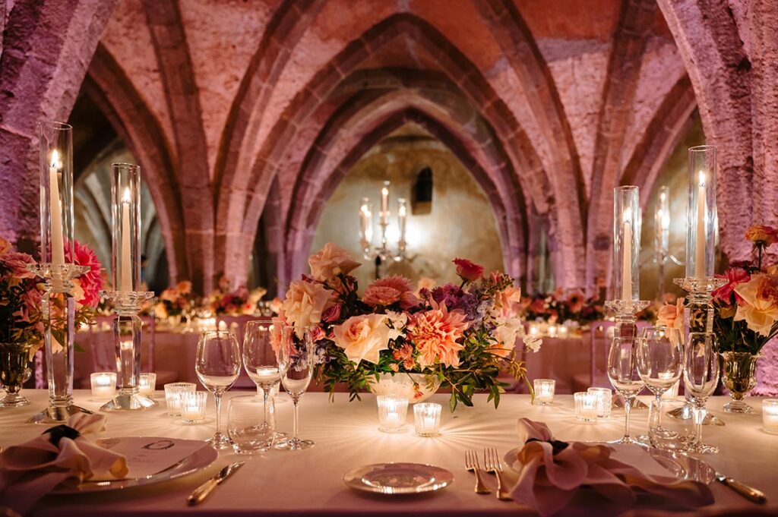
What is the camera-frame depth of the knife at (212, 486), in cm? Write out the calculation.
Edge pixels: (188, 505), (237, 461)
True size across the line of sight ≈ 12.3 cm
Size in pixels = √((237 - 188)² + (505 - 461)²) = 66 px
Focal length ≈ 660 px
Distance from the camera = focal length × true size / size in pixels = 660 × 12.3 / 66 = 123.0 cm
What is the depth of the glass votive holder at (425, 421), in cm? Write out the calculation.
Edge pixels: (427, 402), (427, 437)
True size across the line of sight ≈ 8.9 cm
Size in pixels = 437 - 402 = 35 px
Distance from the camera = focal length × true size / size in pixels = 660 × 8.9 / 35 = 167.8 cm
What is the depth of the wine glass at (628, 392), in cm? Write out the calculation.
Edge pixels: (623, 336), (629, 443)
True size across the line of sight ≈ 25.9 cm
Size in pixels = √((629 - 623)² + (443 - 336)²) = 107 px
Distance from the camera = focal length × true size / size in pixels = 660 × 25.9 / 107 = 159.8 cm
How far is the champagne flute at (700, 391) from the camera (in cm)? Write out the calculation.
Edge pixels: (701, 332), (701, 453)
True size across the line of sight ≈ 31.3 cm
Size in pixels = 453 - 332 = 121 px
Distance from the camera = focal length × true size / size in pixels = 660 × 31.3 / 121 = 170.7 cm
